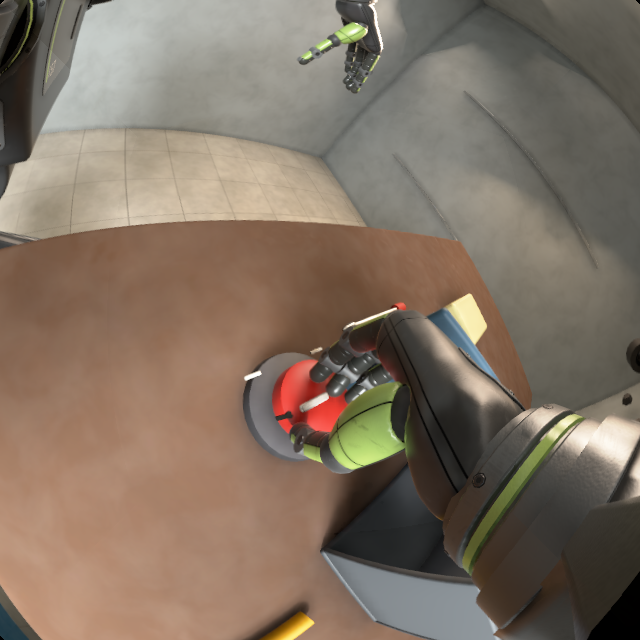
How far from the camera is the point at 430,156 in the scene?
5.685 feet

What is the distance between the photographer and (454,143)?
1.57 meters

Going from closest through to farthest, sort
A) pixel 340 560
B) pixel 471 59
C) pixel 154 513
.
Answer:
1. pixel 154 513
2. pixel 340 560
3. pixel 471 59

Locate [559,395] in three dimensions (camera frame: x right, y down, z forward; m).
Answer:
(1.757, 0.554, 1.384)

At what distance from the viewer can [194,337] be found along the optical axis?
20.8cm

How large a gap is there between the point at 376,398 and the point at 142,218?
1.40m

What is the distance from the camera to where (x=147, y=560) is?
106 mm

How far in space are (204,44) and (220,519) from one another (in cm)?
203.1

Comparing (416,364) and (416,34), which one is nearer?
(416,364)

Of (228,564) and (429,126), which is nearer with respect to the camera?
(228,564)

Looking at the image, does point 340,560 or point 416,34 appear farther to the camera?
point 416,34

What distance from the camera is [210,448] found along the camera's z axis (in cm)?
17.7

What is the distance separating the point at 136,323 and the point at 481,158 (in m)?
2.17

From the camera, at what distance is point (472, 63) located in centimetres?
118.6

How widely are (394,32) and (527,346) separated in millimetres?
2588

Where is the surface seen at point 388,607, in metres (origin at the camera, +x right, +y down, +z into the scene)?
(0.059, 0.249, 0.133)

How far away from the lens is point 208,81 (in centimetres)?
117.9

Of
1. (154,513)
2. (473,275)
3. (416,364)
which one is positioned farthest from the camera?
(473,275)

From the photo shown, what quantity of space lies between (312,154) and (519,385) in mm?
2604

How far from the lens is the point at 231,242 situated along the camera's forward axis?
0.27 metres

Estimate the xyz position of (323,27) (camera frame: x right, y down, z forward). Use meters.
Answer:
(0.023, -1.956, 1.047)

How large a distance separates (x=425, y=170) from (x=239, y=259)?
82.68 inches

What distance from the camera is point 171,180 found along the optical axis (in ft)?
4.08
